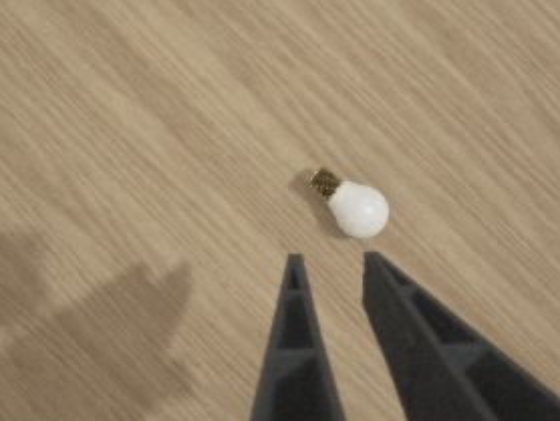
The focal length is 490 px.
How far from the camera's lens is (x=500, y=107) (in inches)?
9.76

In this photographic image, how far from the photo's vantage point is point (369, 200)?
23.2 centimetres

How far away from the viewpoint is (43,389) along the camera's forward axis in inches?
10.81

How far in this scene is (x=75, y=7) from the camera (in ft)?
0.824

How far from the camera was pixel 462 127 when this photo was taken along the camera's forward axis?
25.0 centimetres

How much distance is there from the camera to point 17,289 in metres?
0.269

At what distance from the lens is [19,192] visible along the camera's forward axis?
0.865 ft

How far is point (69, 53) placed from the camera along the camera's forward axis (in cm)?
25.4
